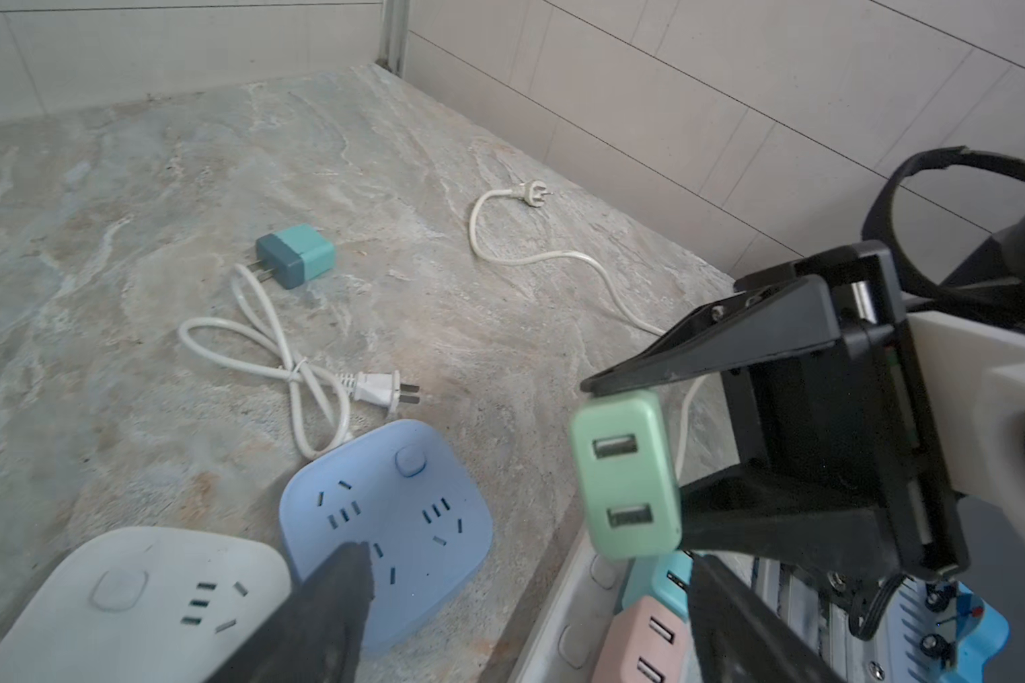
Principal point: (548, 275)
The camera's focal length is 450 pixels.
<question>Give the 3D coordinates of the teal adapter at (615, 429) relative to the camera origin, in inches, with the axis convention x right, y down, z forward.</question>
<answer>(1.0, 1.3, 5.0)</answer>
<question>Give the position of the teal plug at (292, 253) in the camera frame (x right, y down, z forward), in inches.</question>
<answer>(-7.5, -1.5, 14.2)</answer>
